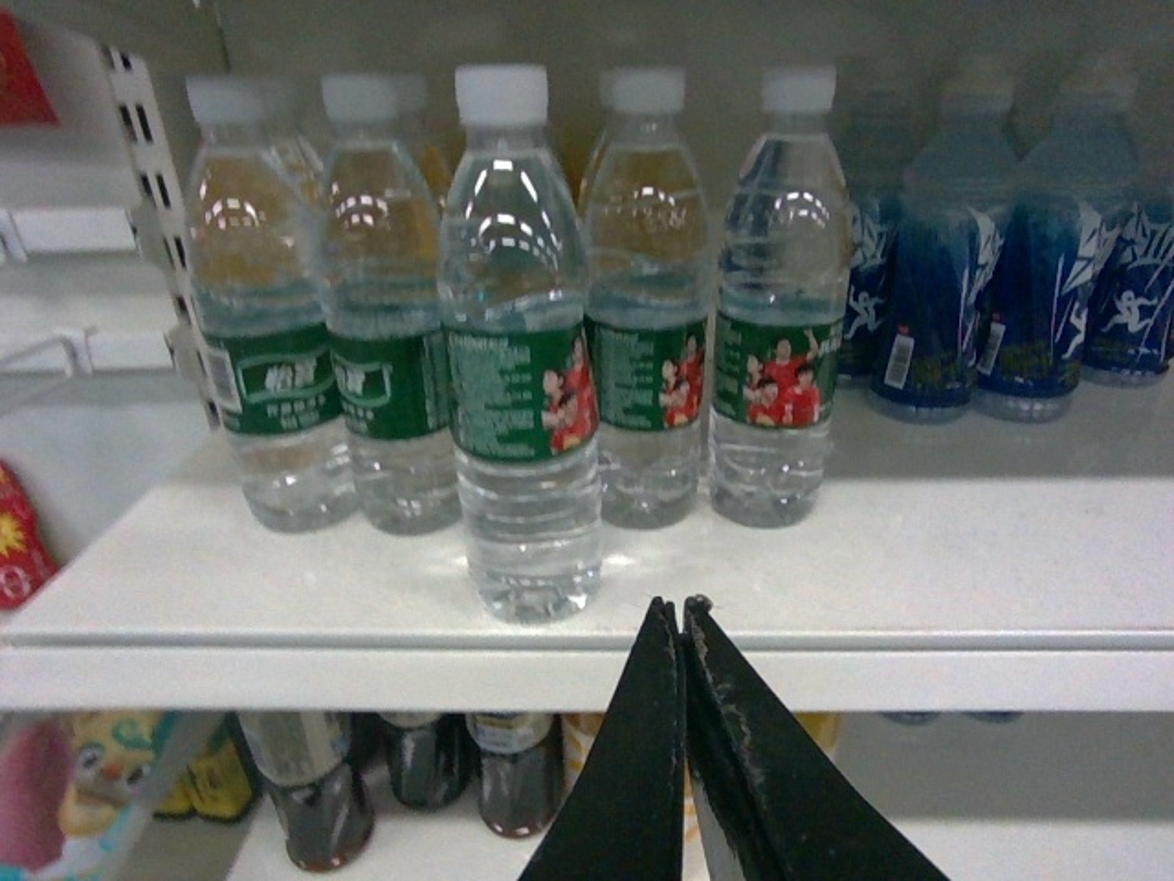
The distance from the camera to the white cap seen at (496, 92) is 0.25 m.
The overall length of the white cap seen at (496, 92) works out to 0.03 m.
